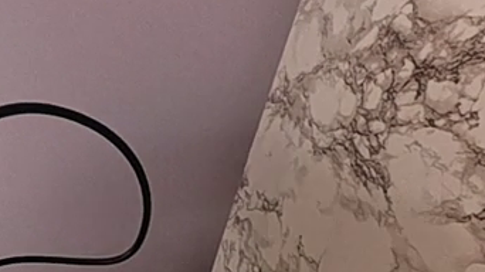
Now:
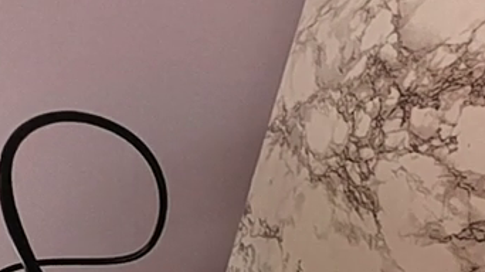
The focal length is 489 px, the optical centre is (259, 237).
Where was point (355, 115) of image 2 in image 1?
[364, 87]
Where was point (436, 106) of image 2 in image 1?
[455, 80]
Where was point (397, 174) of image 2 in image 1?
[411, 149]
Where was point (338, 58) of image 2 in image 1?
[346, 29]
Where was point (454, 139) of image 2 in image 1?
[475, 114]
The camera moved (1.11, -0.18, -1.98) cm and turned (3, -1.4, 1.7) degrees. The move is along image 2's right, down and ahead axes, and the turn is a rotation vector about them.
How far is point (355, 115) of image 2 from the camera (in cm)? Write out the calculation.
In image 1: (364, 87)
Lens distortion: too large to triangulate
Depth by eye ~ 42.7 cm
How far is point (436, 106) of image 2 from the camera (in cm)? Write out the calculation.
In image 1: (455, 80)
Lens distortion: too large to triangulate
Depth by eye ~ 31.2 cm
